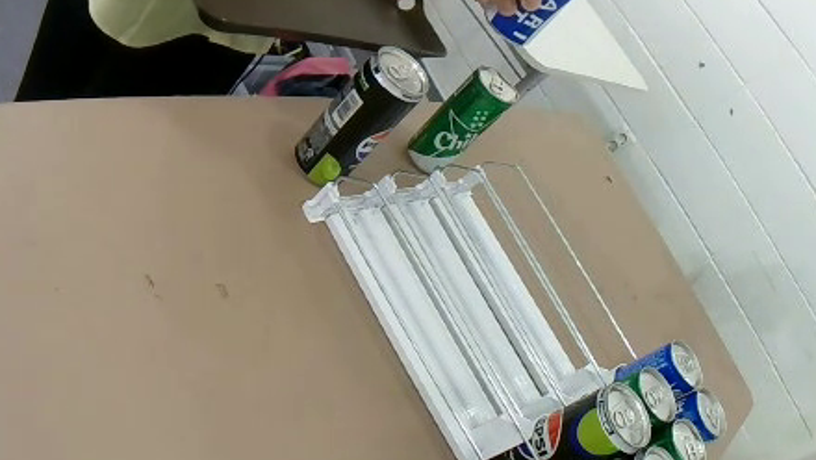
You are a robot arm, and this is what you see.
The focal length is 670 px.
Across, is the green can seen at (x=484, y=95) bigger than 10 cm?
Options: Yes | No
No
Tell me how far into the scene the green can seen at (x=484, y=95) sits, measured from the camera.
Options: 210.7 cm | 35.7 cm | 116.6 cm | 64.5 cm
64.5 cm
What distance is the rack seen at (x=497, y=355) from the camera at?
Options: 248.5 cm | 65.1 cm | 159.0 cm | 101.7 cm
65.1 cm
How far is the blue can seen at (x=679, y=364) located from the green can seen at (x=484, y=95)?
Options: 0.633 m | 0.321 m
0.321 m
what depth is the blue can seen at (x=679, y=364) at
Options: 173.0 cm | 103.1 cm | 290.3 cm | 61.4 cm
61.4 cm
